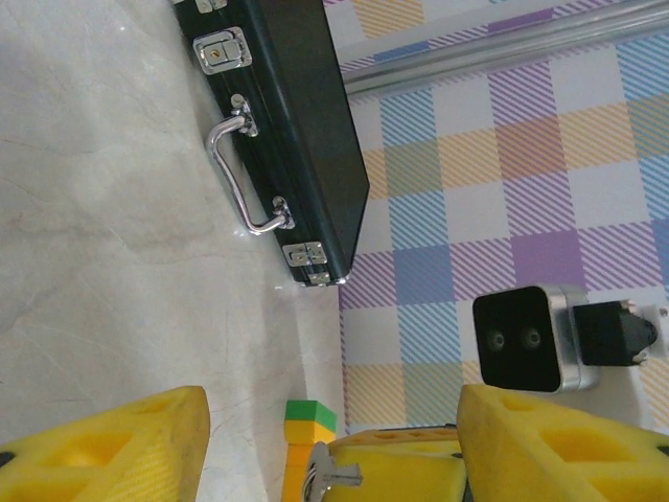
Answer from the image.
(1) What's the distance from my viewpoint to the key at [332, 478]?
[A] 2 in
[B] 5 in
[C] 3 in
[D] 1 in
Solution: [B] 5 in
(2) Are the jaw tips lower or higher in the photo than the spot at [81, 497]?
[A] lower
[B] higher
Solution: [B] higher
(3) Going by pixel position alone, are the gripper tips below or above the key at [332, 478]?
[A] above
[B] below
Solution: [A] above
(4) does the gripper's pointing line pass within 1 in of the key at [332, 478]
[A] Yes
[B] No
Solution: [B] No
